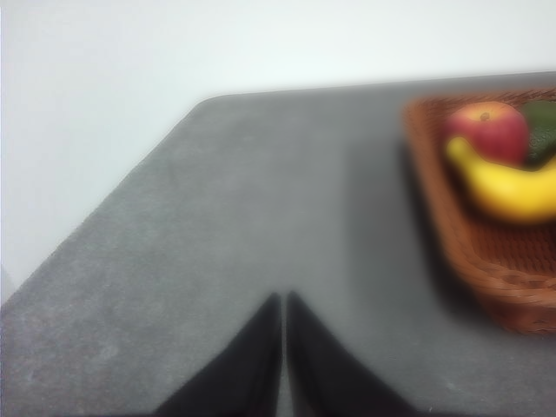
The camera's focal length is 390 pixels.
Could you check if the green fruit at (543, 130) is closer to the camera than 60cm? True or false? True.
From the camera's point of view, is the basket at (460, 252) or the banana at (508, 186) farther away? The banana.
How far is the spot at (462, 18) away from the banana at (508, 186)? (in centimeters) 46.5cm.
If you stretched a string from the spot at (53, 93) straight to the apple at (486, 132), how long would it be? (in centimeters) 77.6cm.
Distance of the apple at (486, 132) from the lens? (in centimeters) 31.2cm.
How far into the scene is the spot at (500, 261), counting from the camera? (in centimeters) 27.7cm.
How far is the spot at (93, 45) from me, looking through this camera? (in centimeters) 71.7cm.
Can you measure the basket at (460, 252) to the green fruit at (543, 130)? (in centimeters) 19.8cm.
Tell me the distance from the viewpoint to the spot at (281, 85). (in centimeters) 70.7cm.
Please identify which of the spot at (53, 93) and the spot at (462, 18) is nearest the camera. The spot at (462, 18).
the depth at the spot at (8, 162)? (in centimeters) 83.7cm.
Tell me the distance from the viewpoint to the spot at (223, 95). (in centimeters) 73.6cm.
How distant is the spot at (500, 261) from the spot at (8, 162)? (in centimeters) 93.4cm.
